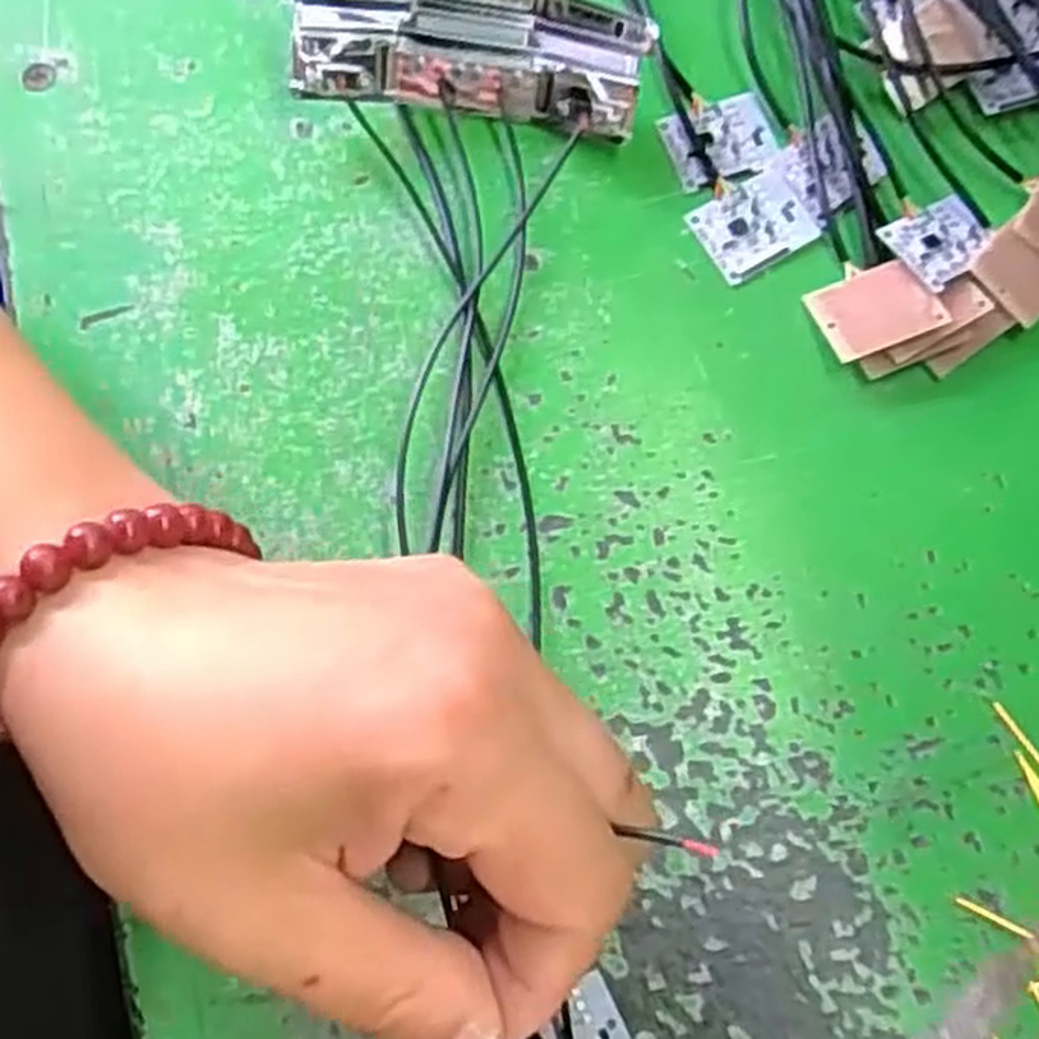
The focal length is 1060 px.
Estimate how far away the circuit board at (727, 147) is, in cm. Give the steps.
Edges: (669, 158), (771, 125)
True size ≈ 3.2 cm
Size in pixels = √((771 - 669)² + (158 - 125)²) = 107 px
Depth = focal length × true size / size in pixels = 1060 × 3.2 / 107 = 31.7 cm
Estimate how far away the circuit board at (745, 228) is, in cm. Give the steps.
Edges: (706, 254), (799, 198)
True size ≈ 3.2 cm
Size in pixels = √((799 - 706)² + (254 - 198)²) = 109 px
Depth = focal length × true size / size in pixels = 1060 × 3.2 / 109 = 31.1 cm
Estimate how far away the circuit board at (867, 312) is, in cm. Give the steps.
Edges: (826, 342), (938, 296)
True size ≈ 3.4 cm
Size in pixels = √((938 - 826)² + (342 - 296)²) = 121 px
Depth = focal length × true size / size in pixels = 1060 × 3.4 / 121 = 29.8 cm
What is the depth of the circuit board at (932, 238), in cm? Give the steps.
Edges: (886, 224), (943, 290)
True size ≈ 2.5 cm
Size in pixels = √((943 - 886)² + (290 - 224)²) = 87 px
Depth = focal length × true size / size in pixels = 1060 × 2.5 / 87 = 30.5 cm
